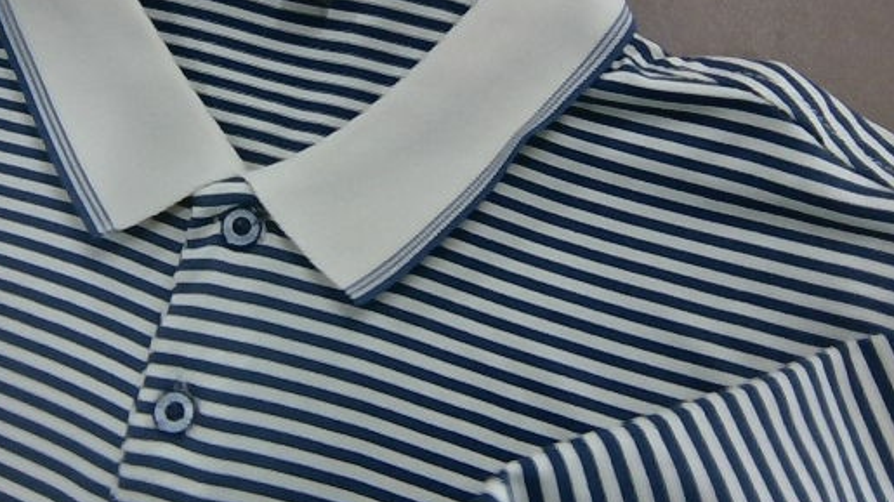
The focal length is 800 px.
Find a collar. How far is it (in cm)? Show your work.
Pixel: (367, 200)
Edges: (11, 54), (564, 107)
Span in pixels = sqrt((564 - 11)^2 + (107 - 54)^2) = 556 px
True span: about 16.0 cm
Distance = focal length * true span / span in pixels = 800 * 16.0 / 556 = 23.0 cm
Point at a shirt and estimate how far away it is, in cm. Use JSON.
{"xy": [289, 212], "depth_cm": 21.8}
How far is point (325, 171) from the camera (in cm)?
22.2
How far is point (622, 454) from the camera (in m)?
0.189
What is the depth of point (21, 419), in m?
0.211
